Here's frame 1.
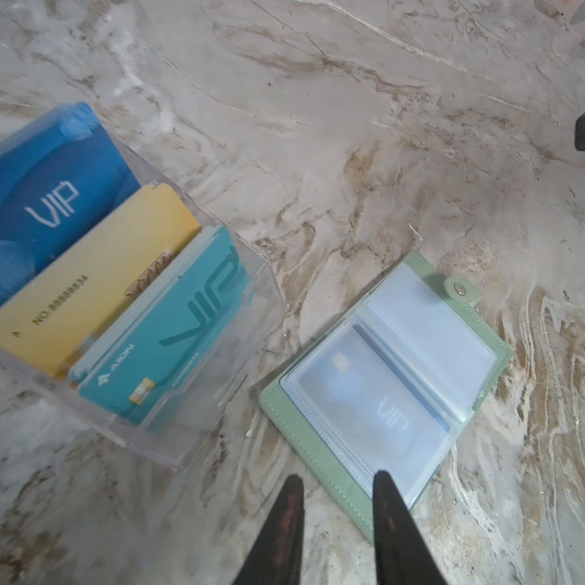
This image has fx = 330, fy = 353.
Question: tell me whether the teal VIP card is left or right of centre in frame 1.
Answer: left

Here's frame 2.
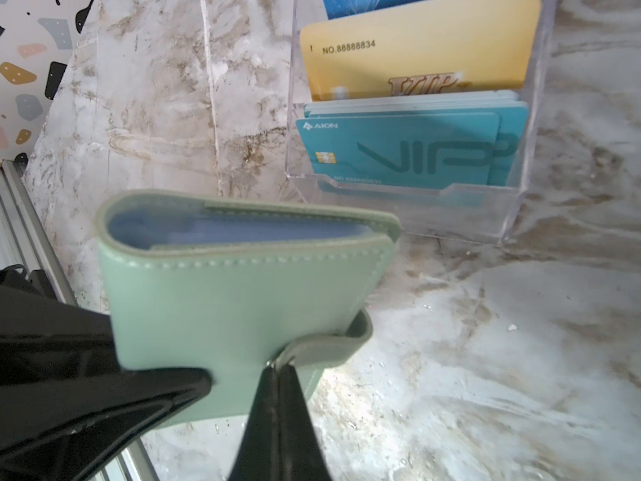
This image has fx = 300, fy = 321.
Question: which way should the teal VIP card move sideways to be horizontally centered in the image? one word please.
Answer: left

